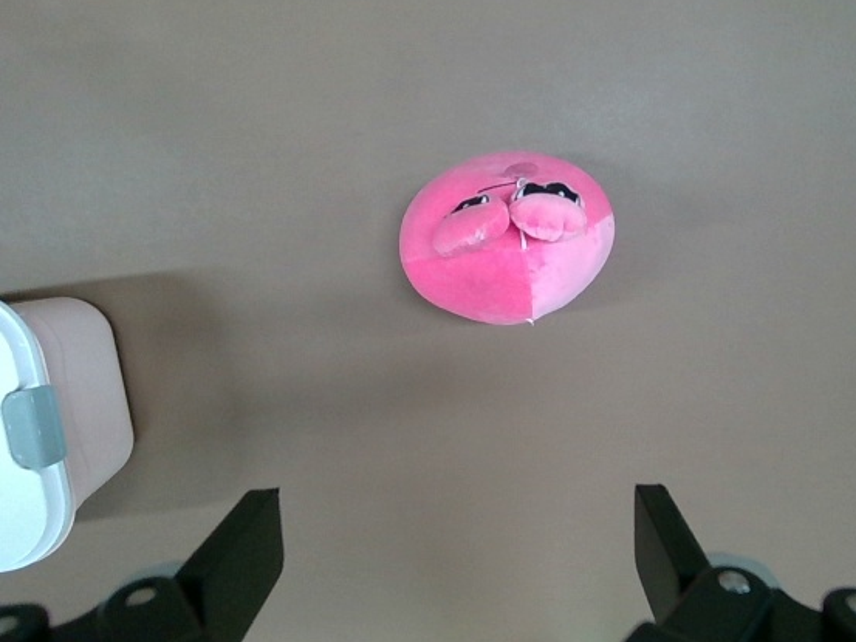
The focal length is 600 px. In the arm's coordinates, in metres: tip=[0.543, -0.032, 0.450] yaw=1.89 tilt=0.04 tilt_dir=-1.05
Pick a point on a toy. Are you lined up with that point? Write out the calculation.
Toy: at (508, 254)
Spot straight below the gripper: (497, 304)
Offset right in the image ≈ 0.010 m
Offset up in the image ≈ 0.042 m
Image right, in the arm's axes = (cos(yaw), sin(yaw)) = (cos(1.89), sin(1.89)) = (-0.314, 0.949)
Image up, in the arm's axes = (-sin(yaw), cos(yaw)) = (-0.949, -0.314)
Move = offset right × image right + offset up × image up = 0.010 × (-0.314, 0.949) + 0.042 × (-0.949, -0.314) = (-0.043, -0.004) m
Target = tip + move = (0.543, -0.032) + (-0.043, -0.004) = (0.500, -0.036) m
Distance to move = √((-0.043)² + (-0.004)²) = 0.043 m
Lined up (within 0.02 m)? 0.043 ≥ 0.02, so no
